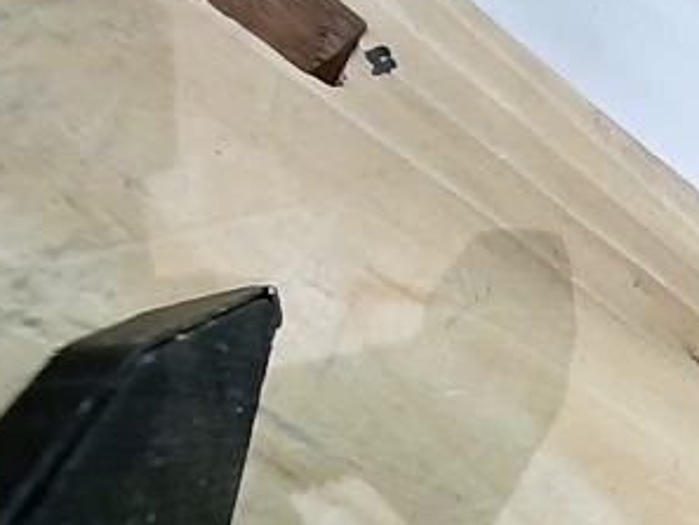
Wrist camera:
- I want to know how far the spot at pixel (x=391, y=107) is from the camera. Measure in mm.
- Its depth is about 126 millimetres.
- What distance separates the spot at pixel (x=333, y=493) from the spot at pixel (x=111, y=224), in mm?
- Looks like 49 millimetres.
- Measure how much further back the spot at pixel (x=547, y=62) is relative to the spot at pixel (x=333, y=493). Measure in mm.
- 48 millimetres farther.
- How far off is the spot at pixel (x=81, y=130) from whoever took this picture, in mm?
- 106 millimetres, roughly.
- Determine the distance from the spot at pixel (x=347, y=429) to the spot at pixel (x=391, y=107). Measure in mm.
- ~56 millimetres
